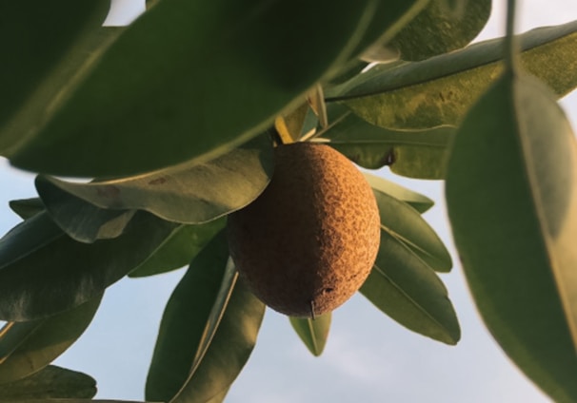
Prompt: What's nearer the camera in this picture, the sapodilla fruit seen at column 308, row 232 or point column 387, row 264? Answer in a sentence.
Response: Between the sapodilla fruit seen at column 308, row 232 and point column 387, row 264, the lens is nearest to the sapodilla fruit seen at column 308, row 232.

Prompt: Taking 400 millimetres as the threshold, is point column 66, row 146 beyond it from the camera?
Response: no

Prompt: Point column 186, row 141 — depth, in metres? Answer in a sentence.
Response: The estimated depth of point column 186, row 141 from the camera is 0.337 metres.

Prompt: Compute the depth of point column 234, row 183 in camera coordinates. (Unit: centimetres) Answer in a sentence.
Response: In camera coordinates, point column 234, row 183 has a depth of 48.6 centimetres.

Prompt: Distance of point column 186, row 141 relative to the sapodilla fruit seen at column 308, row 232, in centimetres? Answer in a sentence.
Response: The sapodilla fruit seen at column 308, row 232 and point column 186, row 141 sit about 18.8 centimetres from each other.

